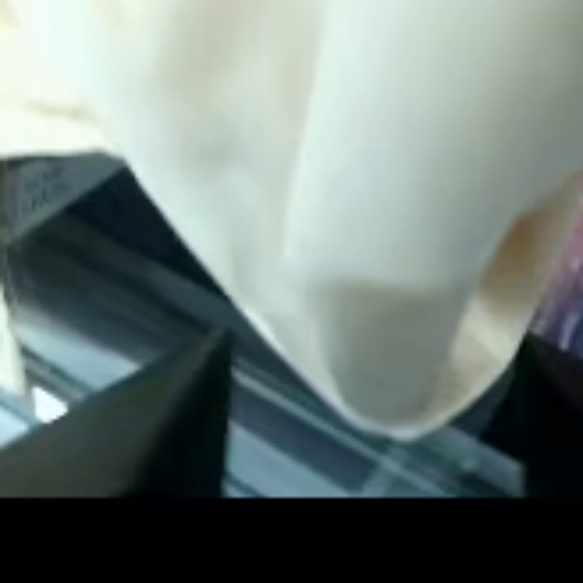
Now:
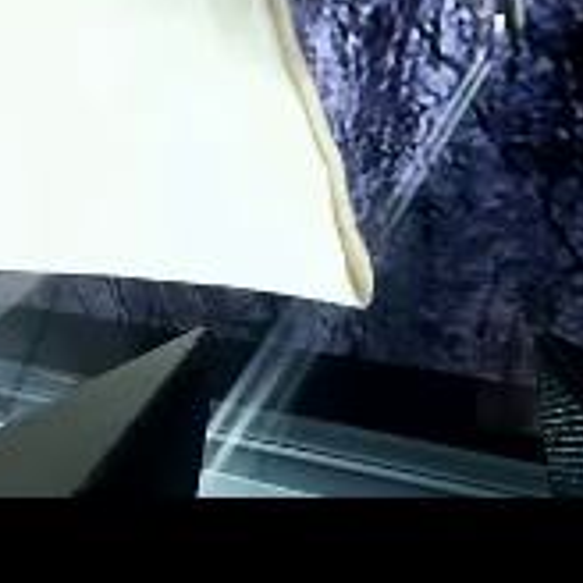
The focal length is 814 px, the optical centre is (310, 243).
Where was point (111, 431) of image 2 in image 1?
on the gripper
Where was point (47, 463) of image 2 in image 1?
on the gripper
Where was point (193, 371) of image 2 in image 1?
on the gripper
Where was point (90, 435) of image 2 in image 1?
on the gripper
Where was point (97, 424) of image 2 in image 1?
on the gripper
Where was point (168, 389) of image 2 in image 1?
on the gripper
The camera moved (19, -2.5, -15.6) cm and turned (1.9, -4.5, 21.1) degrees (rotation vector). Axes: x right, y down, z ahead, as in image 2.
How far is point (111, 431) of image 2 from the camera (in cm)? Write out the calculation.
Same point in image 1: it moves with the camera, so can't triangulate
Estimated depth ≈ 13.1 cm
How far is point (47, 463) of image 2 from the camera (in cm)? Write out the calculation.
Same point in image 1: it moves with the camera, so can't triangulate
Estimated depth ≈ 11.2 cm
